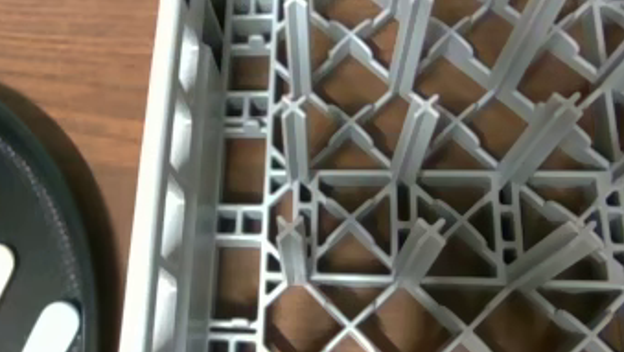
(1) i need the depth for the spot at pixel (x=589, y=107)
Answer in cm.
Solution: Looking through the camera, the spot at pixel (x=589, y=107) is about 33.6 centimeters away.
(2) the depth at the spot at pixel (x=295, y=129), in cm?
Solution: The range from the camera to the spot at pixel (x=295, y=129) is 27.9 centimeters.
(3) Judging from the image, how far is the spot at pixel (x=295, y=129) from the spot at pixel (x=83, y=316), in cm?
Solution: The spot at pixel (x=83, y=316) lies at a distance from the spot at pixel (x=295, y=129) of about 14.9 centimeters.
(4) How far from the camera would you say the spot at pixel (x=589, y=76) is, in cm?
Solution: The spot at pixel (x=589, y=76) sits 33.9 centimeters from the camera.
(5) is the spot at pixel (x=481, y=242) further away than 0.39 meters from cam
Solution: no
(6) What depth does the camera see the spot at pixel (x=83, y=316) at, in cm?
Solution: In this image, the depth of the spot at pixel (x=83, y=316) is roughly 30.0 centimeters.
